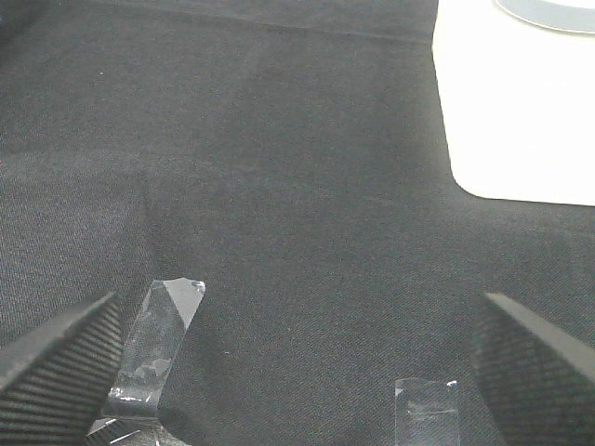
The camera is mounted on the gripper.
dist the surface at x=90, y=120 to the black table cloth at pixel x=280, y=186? Approx. 0.234m.
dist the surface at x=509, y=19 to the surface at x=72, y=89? Approx. 0.475m.
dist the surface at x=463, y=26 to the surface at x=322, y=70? Approx. 0.183m.
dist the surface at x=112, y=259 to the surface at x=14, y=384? Approx. 0.354m.
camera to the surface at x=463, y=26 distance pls Approx. 0.475m.
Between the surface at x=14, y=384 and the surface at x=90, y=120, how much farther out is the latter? Approx. 0.449m.
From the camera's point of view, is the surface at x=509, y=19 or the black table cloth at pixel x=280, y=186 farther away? The black table cloth at pixel x=280, y=186.
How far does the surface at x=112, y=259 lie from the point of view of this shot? Approx. 0.411m.
